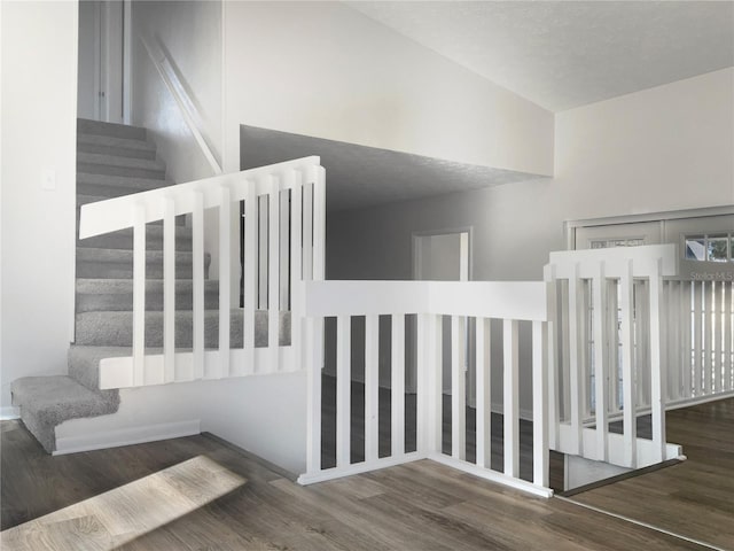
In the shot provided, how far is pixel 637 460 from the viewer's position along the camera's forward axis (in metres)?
3.01

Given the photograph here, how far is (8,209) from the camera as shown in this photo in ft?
10.4

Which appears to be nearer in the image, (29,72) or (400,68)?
(29,72)

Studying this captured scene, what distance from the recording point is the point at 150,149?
5289 mm

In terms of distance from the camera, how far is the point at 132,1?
6312 mm

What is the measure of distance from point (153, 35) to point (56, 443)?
162 inches

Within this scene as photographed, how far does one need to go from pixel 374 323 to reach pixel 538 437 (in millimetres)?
725

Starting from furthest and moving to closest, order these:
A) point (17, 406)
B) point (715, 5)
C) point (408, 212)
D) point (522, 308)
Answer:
point (408, 212) → point (715, 5) → point (17, 406) → point (522, 308)

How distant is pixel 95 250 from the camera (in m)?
3.70

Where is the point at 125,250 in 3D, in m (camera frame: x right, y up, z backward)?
(-1.50, 0.15, -3.83)

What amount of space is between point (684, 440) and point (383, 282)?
1957 mm

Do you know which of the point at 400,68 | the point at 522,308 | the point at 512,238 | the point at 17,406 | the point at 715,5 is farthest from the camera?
the point at 512,238

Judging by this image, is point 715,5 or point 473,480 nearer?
point 473,480

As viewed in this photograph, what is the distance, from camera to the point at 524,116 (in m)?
5.45

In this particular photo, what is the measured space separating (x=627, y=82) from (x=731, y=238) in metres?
1.42

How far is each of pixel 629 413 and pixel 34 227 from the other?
3149mm

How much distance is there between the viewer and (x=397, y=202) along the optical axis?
7414mm

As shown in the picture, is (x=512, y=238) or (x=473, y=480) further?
(x=512, y=238)

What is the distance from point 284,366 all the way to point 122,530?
144 centimetres

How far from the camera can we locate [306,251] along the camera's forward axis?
3217 mm

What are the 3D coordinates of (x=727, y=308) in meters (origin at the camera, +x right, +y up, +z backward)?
(2.63, -0.24, -4.51)

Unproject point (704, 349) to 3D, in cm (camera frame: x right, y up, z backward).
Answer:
(240, -53, -439)

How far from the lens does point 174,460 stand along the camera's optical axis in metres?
2.53
